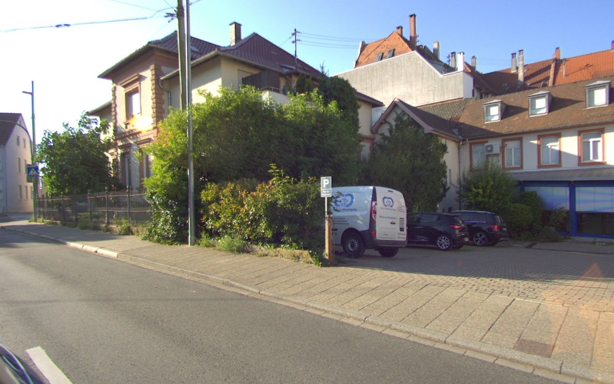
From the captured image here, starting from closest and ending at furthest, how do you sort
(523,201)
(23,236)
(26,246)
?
(26,246) < (23,236) < (523,201)

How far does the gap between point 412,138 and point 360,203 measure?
11.8 metres

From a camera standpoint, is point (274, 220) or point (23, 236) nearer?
point (274, 220)

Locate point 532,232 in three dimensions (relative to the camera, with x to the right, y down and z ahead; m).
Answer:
(12.86, 2.26, 20.27)

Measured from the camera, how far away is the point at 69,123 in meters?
21.0

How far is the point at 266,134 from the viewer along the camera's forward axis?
37.4 ft

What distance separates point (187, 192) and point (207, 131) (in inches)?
70.7

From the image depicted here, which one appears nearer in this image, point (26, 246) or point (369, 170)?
point (26, 246)

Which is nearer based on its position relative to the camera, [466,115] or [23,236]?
[23,236]

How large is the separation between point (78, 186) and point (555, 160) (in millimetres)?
28503

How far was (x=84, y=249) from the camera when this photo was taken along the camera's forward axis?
11.3 m

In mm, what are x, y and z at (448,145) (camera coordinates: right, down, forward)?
(10066, -3225, 25325)

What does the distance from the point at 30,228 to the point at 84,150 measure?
494 centimetres

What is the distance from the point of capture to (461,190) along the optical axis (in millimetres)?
26708

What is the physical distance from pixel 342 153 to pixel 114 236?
8.84 meters

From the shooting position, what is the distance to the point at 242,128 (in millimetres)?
11272

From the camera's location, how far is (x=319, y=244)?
7757 mm

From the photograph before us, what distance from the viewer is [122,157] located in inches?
846

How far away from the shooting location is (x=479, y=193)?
69.3 feet

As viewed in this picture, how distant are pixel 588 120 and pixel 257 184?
22.1 m

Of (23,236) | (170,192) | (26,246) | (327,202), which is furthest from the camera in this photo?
(23,236)

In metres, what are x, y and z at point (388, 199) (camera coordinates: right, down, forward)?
(2.01, 0.17, 8.85)

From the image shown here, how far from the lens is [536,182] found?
20913 mm
